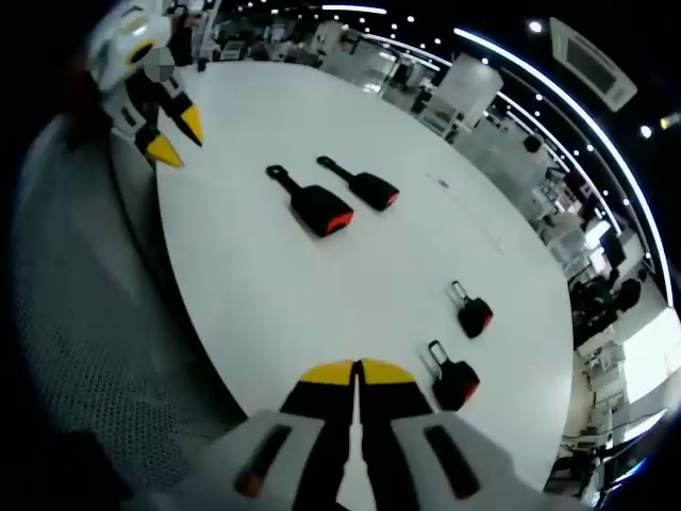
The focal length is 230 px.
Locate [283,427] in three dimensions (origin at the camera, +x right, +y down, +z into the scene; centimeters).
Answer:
(-2.0, 5.1, 5.3)

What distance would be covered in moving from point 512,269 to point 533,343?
8.65 inches

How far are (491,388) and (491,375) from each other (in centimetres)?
2.0

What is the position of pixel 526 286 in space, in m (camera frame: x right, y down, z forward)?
(0.429, 0.064, 0.418)

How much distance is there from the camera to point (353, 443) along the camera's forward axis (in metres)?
0.14

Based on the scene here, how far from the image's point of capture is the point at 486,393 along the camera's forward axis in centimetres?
20.0

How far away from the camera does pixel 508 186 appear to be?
95.5cm

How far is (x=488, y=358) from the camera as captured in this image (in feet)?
0.80

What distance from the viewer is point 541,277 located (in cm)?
49.0

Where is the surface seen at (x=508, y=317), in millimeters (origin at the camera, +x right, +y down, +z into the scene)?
(280, 101, 315)

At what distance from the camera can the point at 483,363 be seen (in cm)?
23.5

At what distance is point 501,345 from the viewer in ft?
0.87

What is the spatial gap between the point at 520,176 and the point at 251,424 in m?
1.38

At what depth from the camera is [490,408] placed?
18.5 cm

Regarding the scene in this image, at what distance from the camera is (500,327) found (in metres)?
0.29
